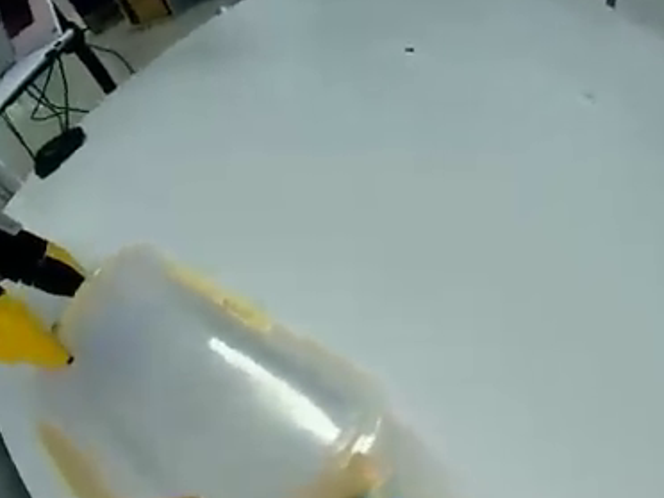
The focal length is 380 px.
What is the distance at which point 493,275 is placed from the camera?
21.8cm

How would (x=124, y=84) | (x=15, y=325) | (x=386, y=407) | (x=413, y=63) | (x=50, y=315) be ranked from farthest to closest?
(x=124, y=84) > (x=413, y=63) > (x=50, y=315) > (x=386, y=407) > (x=15, y=325)

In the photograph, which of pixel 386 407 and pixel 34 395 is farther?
pixel 34 395

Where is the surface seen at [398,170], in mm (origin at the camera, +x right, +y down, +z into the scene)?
(52, -61, 284)

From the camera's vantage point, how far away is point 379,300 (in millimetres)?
223

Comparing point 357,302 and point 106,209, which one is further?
point 106,209

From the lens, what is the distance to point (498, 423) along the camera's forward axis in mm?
168

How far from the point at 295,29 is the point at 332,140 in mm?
314

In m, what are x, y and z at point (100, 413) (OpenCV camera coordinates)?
(-0.163, 0.112, 0.210)

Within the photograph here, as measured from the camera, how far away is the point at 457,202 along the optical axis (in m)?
0.256

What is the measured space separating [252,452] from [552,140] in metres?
0.332

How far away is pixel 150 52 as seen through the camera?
2.920 metres

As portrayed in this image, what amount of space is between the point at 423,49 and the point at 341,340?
36.9 centimetres

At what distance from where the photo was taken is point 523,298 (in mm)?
206

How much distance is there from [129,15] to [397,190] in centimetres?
509.6

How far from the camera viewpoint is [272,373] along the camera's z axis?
8.08 inches

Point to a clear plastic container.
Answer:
[215, 418]

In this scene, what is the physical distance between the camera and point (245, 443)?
0.600ft

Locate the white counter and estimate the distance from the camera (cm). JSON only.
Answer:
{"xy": [543, 204], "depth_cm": 24.3}

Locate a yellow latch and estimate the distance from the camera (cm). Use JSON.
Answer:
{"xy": [220, 297], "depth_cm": 24.6}
